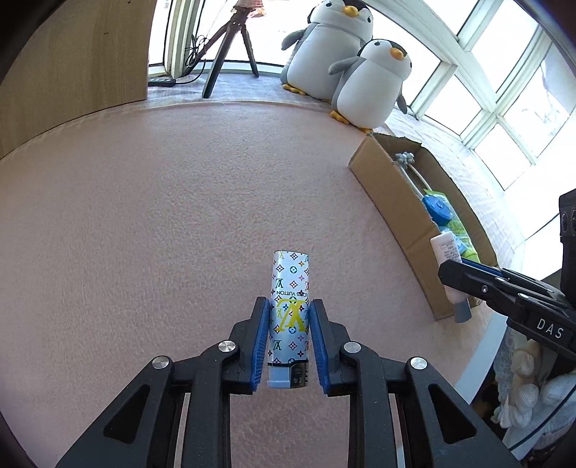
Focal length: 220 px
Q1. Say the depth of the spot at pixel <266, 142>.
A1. Its depth is about 27.8 centimetres.

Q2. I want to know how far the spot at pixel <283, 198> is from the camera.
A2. Roughly 23.5 centimetres from the viewpoint.

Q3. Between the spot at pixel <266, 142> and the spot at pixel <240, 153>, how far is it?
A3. 4.8 centimetres or so.

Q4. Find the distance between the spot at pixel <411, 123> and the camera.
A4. 63.4 centimetres.

